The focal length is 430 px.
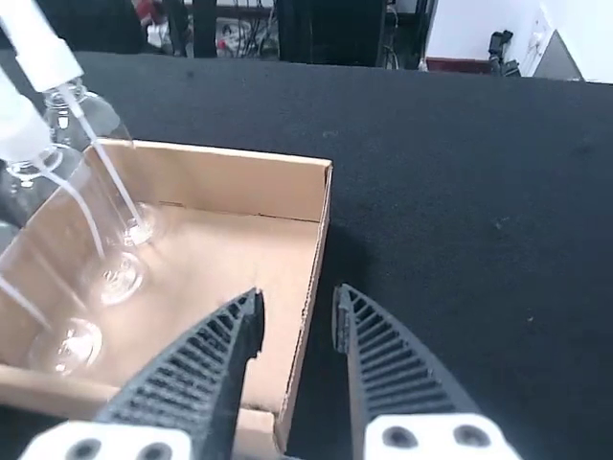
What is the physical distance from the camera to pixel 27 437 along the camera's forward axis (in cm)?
23.1

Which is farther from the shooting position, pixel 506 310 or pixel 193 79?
pixel 193 79

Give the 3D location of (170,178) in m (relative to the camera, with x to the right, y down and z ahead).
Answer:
(-0.104, -0.038, 0.316)

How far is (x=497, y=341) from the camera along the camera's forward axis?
0.268m

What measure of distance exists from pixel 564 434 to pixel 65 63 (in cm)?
32.4

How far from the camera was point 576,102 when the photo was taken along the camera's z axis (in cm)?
42.2

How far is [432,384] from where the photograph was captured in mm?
95

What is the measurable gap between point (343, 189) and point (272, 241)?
0.259ft

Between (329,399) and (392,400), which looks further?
(329,399)

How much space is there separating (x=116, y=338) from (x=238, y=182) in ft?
0.425

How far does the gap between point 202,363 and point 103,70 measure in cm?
48.8

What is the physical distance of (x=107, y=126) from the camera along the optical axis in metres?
0.249

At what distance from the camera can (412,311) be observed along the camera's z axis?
28.2 centimetres

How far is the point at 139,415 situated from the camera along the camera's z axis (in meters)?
0.084

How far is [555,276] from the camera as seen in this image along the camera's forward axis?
29.8 cm

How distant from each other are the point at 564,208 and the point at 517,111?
0.408 feet

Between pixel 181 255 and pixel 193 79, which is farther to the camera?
pixel 193 79

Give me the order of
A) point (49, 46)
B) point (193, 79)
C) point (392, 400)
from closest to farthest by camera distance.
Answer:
point (392, 400), point (49, 46), point (193, 79)

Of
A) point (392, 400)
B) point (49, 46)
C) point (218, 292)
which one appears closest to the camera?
point (392, 400)

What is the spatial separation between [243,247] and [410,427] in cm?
24.7

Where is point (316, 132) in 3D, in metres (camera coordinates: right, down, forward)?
(0.003, -0.092, 0.406)

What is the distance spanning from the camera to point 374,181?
362 mm

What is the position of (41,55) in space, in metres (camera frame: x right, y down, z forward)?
(-0.131, -0.085, 0.208)
